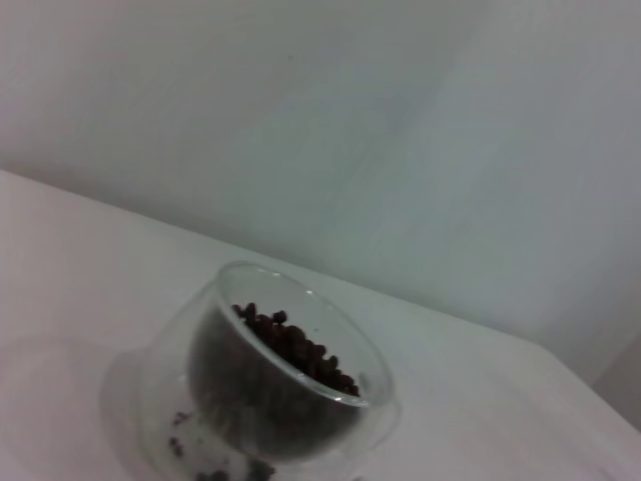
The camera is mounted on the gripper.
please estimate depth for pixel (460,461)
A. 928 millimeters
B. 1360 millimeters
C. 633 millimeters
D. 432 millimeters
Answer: D
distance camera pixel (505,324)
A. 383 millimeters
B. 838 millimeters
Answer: B
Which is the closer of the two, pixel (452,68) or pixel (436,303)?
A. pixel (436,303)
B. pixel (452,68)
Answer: B
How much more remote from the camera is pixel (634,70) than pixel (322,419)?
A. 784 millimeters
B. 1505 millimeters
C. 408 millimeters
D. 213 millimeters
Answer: C
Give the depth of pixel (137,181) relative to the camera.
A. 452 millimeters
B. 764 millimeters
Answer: A
